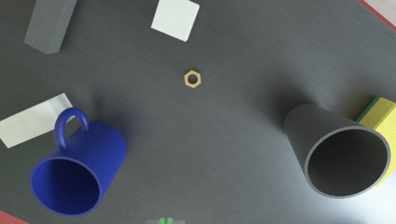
1. Check: pixel [308, 20] nearer than 39 centimetres to camera? (yes/no)
Yes.
2. Check: the mug at pixel [71, 178] nearer than 15 centimetres to camera? (yes/no)
No.
3. Check: the nut at pixel [191, 83] nearer than 40 centimetres to camera? (yes/no)
Yes.
